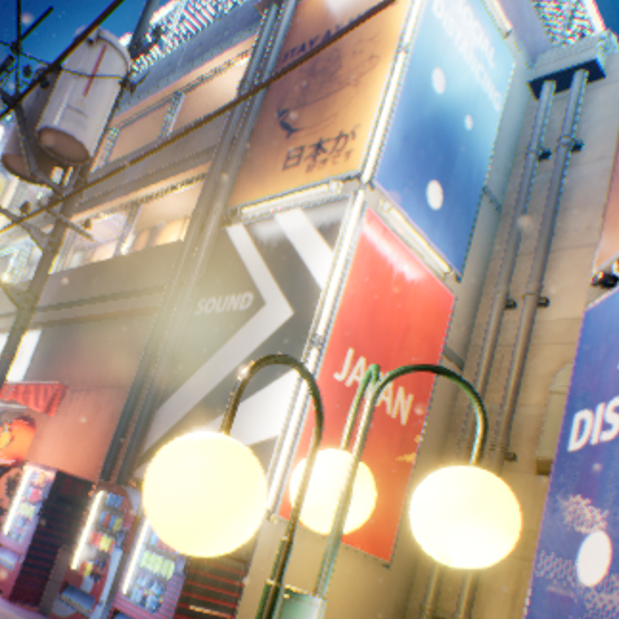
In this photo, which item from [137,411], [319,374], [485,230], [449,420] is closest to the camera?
[319,374]

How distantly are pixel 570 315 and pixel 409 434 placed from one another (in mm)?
3041

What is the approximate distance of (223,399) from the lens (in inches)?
323

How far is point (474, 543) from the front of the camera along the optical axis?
161 centimetres

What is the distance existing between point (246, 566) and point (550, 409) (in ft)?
16.8

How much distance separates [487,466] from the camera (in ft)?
30.3

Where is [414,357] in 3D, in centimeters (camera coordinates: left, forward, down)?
(-149, 955, 78)

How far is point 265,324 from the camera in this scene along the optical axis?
8.41m

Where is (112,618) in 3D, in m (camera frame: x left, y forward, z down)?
(2.28, 6.45, 3.61)

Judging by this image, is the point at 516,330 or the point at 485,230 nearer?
the point at 516,330

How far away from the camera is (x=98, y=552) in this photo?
7709mm

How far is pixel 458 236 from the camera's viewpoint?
1068cm

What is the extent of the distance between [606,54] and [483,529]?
41.0 ft

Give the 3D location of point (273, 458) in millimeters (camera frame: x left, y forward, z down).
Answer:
(450, 7176, 1802)

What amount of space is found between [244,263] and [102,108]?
2.90 m

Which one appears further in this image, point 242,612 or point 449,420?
point 449,420

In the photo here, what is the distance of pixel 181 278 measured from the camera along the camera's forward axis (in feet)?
33.7

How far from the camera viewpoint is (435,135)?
1025 cm

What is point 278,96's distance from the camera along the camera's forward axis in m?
11.1

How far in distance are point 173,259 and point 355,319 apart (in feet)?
13.9

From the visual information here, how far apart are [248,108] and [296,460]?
6551 millimetres

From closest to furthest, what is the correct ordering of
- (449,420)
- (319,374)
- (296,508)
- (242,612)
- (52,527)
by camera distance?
(296,508) < (242,612) < (319,374) < (52,527) < (449,420)

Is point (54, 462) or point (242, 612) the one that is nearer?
point (242, 612)
